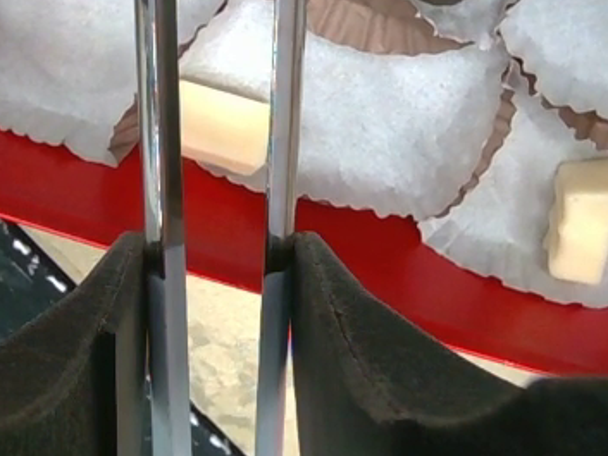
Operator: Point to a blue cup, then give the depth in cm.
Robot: Not found.
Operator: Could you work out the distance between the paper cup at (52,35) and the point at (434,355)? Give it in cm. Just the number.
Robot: 17.7
